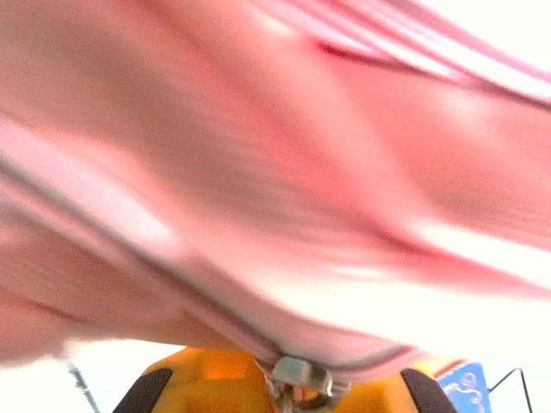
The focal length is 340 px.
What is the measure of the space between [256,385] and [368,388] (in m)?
0.02

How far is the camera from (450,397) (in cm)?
15.6

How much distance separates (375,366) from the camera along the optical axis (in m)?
0.07

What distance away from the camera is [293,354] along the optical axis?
0.07m

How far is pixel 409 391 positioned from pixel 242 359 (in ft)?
0.11

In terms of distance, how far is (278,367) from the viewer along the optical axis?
65mm

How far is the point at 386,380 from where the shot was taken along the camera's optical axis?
0.06 metres

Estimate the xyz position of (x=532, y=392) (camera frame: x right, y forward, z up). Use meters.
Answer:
(0.161, 0.210, -0.115)

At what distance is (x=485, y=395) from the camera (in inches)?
6.47

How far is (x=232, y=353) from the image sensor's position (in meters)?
0.07

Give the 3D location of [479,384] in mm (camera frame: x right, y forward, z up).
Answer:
(99, 162, -84)

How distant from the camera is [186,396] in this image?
5.7 cm

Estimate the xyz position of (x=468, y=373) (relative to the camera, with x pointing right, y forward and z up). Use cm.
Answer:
(9.2, 15.9, -7.8)

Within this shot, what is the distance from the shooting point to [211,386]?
0.06 meters
